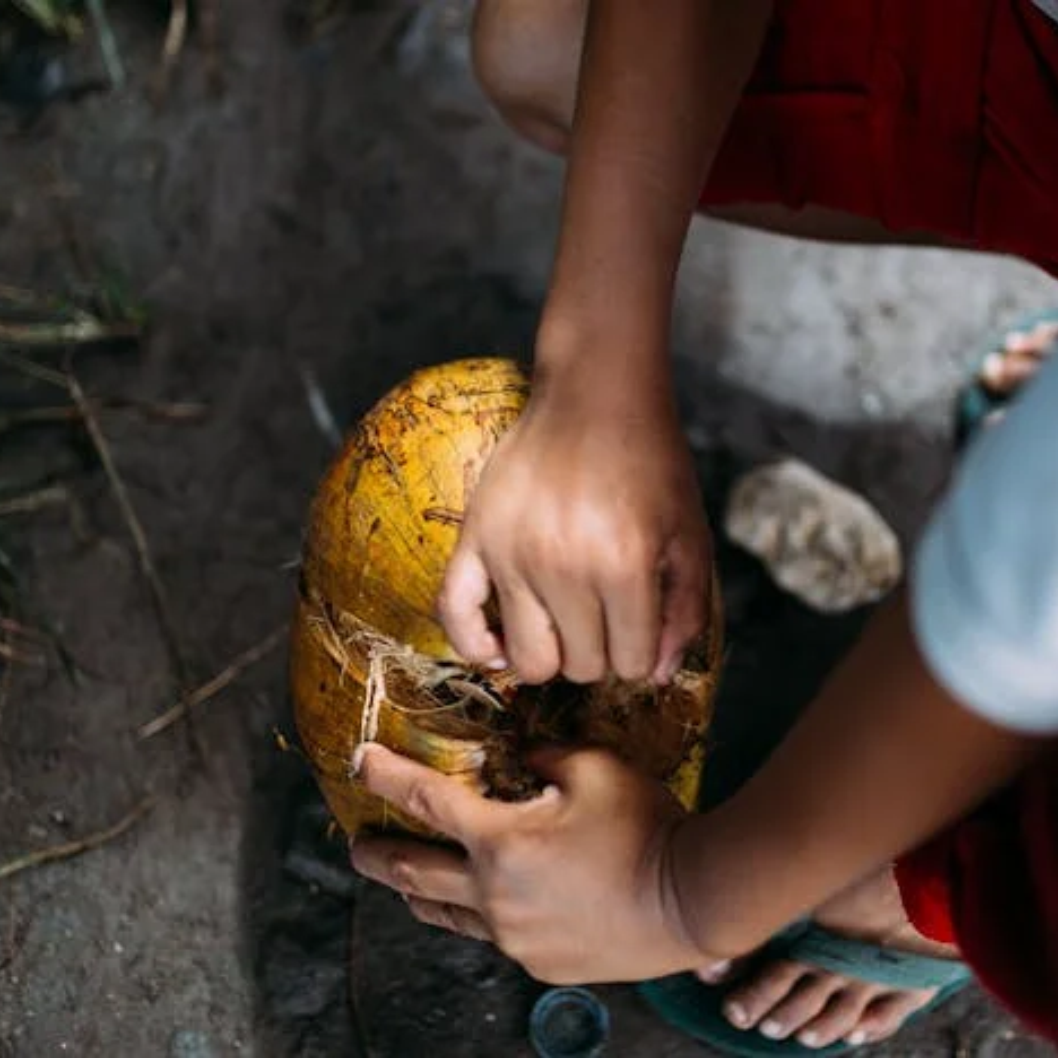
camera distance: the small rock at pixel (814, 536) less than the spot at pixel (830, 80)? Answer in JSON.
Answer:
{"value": false}
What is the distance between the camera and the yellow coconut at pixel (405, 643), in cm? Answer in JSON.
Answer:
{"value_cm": 105.8}
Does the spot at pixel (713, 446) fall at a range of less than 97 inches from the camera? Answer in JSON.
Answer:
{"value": true}
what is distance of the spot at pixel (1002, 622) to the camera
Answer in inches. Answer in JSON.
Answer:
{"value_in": 30.8}
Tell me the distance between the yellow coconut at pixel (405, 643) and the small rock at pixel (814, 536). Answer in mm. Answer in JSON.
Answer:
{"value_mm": 315}
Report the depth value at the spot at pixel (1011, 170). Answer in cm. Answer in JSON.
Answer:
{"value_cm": 102.4}
